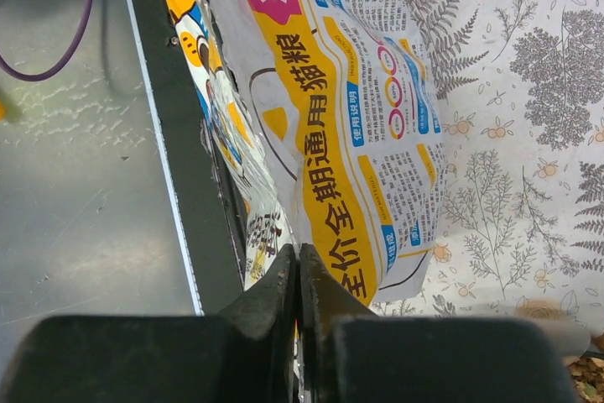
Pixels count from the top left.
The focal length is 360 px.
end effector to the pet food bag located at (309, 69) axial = 0.080 m
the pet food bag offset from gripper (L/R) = right: 0.005 m
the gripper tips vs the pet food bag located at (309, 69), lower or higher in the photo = lower
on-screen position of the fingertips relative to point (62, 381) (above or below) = above
